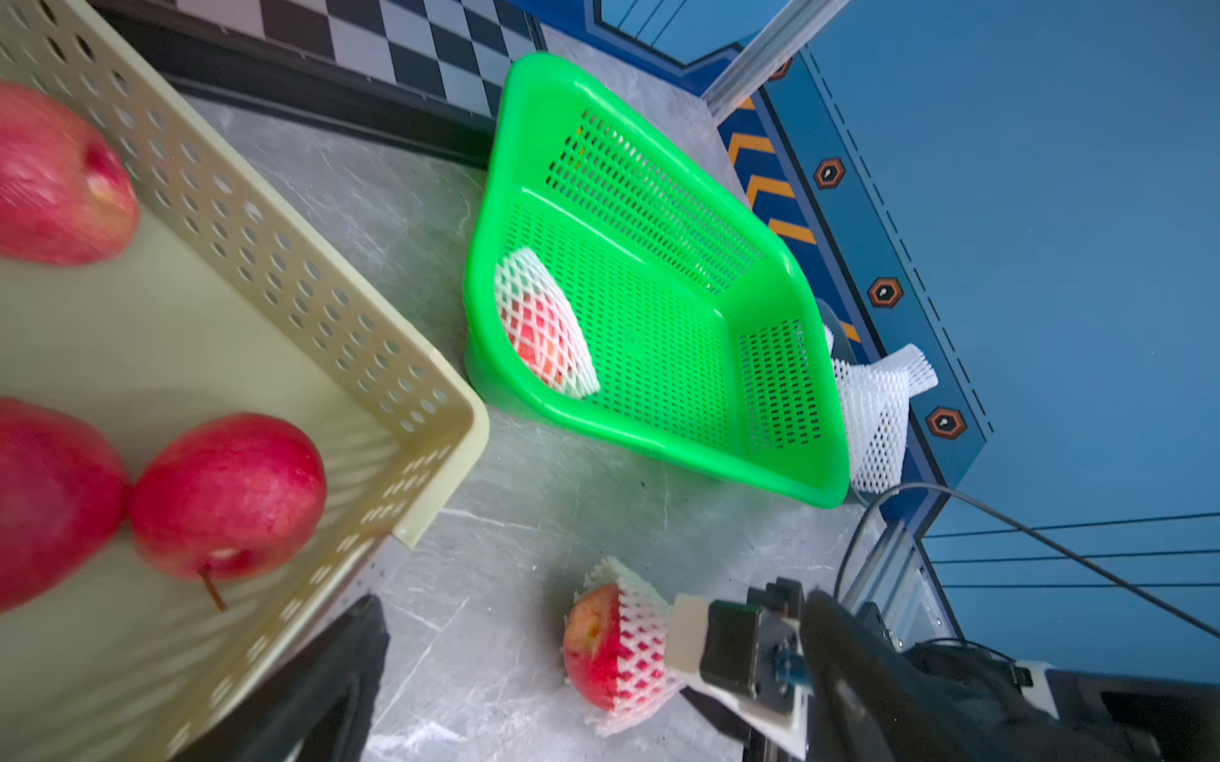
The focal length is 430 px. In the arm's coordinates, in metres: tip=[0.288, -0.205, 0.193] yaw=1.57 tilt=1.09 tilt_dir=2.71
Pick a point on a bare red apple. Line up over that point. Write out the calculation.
Bare red apple: at (230, 496)
Where the gripper would land: (385, 609)
Gap right in the picture ≈ -0.074 m
Gap up in the picture ≈ 0.035 m
Picture right, in the arm's axes = (cos(yaw), sin(yaw)) = (cos(1.57), sin(1.57)) = (0.001, 1.000)
Picture up, in the arm's axes = (-sin(yaw), cos(yaw)) = (-1.000, 0.001)
Move = gap right × picture right + gap up × picture up = -0.074 × (0.001, 1.000) + 0.035 × (-1.000, 0.001) = (-0.035, -0.074) m
Target = tip + move = (0.288, -0.205) + (-0.035, -0.074) = (0.253, -0.279) m
Length of the move = √((-0.035)² + (-0.074)²) = 0.082 m
Lined up before moving (within 0.02 m)? 0.082 ≥ 0.02, so no
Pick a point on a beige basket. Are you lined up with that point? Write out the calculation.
Beige basket: at (230, 319)
Where the gripper would land: (385, 609)
Gap right in the picture ≈ -0.099 m
Gap up in the picture ≈ 0.124 m
Picture right, in the arm's axes = (cos(yaw), sin(yaw)) = (cos(1.57), sin(1.57)) = (0.001, 1.000)
Picture up, in the arm's axes = (-sin(yaw), cos(yaw)) = (-1.000, 0.001)
Move = gap right × picture right + gap up × picture up = -0.099 × (0.001, 1.000) + 0.124 × (-1.000, 0.001) = (-0.124, -0.099) m
Target = tip + move = (0.288, -0.205) + (-0.124, -0.099) = (0.164, -0.304) m
Length of the move = √((-0.124)² + (-0.099)²) = 0.159 m
Lined up (within 0.02 m)? 0.159 ≥ 0.02, so no
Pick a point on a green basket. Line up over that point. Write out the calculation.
Green basket: at (684, 284)
Where the gripper would land: (385, 609)
Gap right in the picture ≈ 0.252 m
Gap up in the picture ≈ 0.303 m
Picture right, in the arm's axes = (cos(yaw), sin(yaw)) = (cos(1.57), sin(1.57)) = (0.001, 1.000)
Picture up, in the arm's axes = (-sin(yaw), cos(yaw)) = (-1.000, 0.001)
Move = gap right × picture right + gap up × picture up = 0.252 × (0.001, 1.000) + 0.303 × (-1.000, 0.001) = (-0.303, 0.252) m
Target = tip + move = (0.288, -0.205) + (-0.303, 0.252) = (-0.015, 0.047) m
Length of the move = √((-0.303)² + 0.252²) = 0.394 m
Lined up before moving (within 0.02 m)? 0.394 ≥ 0.02, so no
